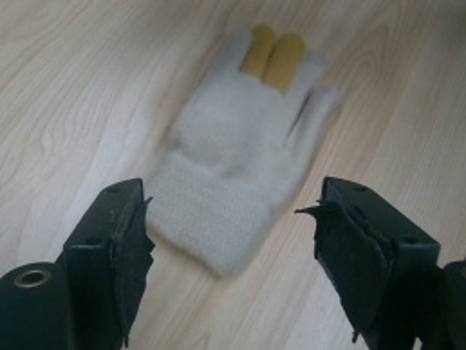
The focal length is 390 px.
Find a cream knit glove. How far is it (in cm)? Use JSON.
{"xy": [223, 183], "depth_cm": 24.3}
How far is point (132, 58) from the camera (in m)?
0.294
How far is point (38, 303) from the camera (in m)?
0.067
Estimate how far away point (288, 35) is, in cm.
30.6
